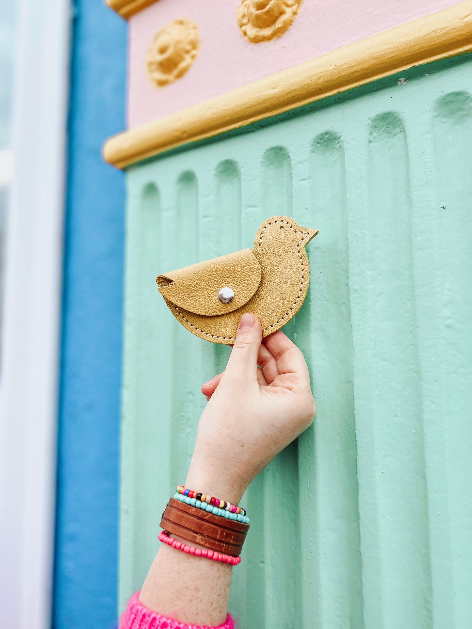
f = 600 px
**What's the distance between the tan leather purse near (243, 284) and the brown leather cuff bracelet near (204, 527)?
a) 18.1 cm
b) 31.4 cm**
a)

**How big is the brown leather cuff bracelet near (204, 527) along its longest side?
a) 3.8 cm
b) 6.0 cm
c) 14.6 cm
d) 9.3 cm**
b)

**Need the turquoise beaded bracelet near (212, 509)'s length.
a) 11.7 cm
b) 1.2 cm
c) 2.6 cm
d) 5.5 cm**
d)

